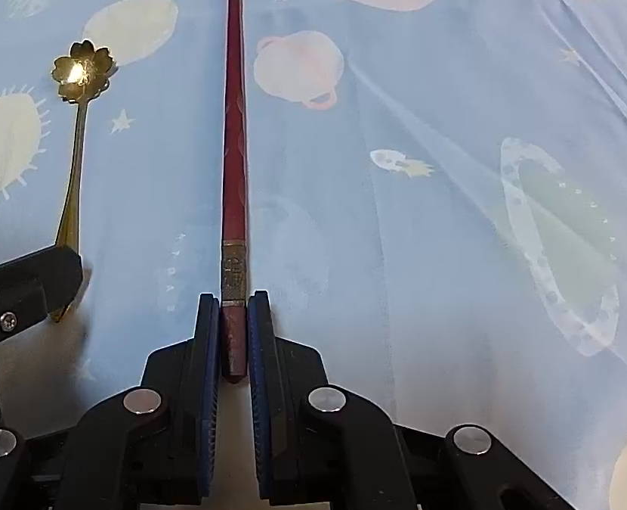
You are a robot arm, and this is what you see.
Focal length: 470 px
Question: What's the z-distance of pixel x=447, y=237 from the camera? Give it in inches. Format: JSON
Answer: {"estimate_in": 5}

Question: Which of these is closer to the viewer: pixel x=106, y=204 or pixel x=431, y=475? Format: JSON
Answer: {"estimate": "pixel x=431, y=475"}

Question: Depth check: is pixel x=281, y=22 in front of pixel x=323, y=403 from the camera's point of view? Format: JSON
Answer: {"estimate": false}

